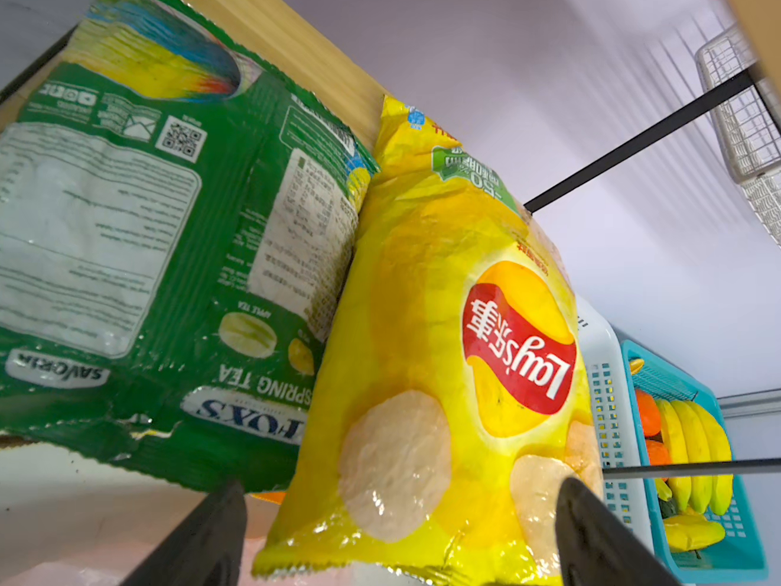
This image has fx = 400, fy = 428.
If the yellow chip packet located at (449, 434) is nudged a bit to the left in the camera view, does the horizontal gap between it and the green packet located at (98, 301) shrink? Yes
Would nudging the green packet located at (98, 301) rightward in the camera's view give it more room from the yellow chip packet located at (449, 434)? No
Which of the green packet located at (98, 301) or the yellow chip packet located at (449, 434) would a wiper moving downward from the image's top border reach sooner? The green packet
